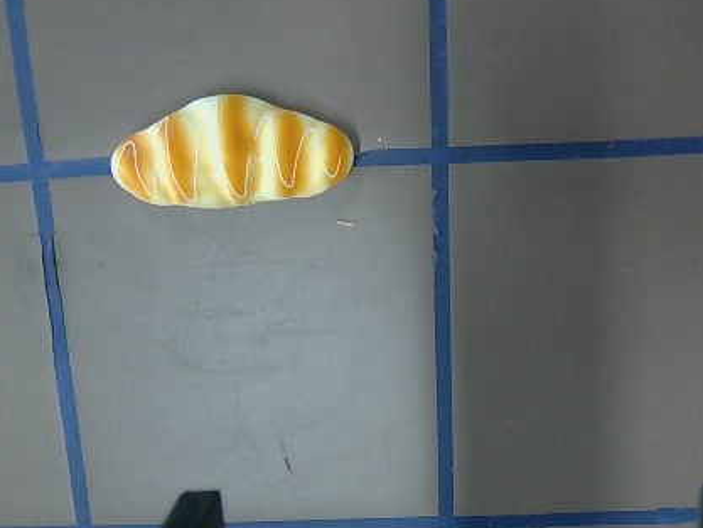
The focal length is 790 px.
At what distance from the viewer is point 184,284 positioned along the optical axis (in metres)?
0.492

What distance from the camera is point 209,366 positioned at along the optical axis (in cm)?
50.1

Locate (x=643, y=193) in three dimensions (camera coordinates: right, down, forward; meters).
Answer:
(0.172, -0.042, 0.459)

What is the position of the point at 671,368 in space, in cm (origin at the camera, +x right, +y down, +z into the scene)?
(19.9, 6.5, 47.6)

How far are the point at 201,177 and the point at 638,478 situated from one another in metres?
0.329

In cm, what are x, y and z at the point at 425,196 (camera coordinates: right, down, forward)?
(4.4, -4.0, 47.0)

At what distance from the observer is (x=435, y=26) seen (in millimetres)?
452

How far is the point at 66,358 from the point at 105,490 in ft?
0.301

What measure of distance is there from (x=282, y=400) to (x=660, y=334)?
23.9 cm

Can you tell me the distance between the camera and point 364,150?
18.41 inches

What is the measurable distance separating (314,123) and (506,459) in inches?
9.49

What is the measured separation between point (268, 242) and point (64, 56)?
15.6 cm

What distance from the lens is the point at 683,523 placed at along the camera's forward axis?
49.4cm

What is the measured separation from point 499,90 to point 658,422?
22.9 cm

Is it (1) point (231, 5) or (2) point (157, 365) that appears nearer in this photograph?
(1) point (231, 5)

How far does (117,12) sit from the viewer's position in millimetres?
466

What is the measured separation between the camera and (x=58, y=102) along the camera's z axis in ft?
1.568

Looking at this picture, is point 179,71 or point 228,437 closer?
point 179,71

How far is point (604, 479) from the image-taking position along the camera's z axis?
493mm

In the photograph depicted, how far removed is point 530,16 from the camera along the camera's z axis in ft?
1.465

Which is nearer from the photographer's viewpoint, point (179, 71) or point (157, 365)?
point (179, 71)
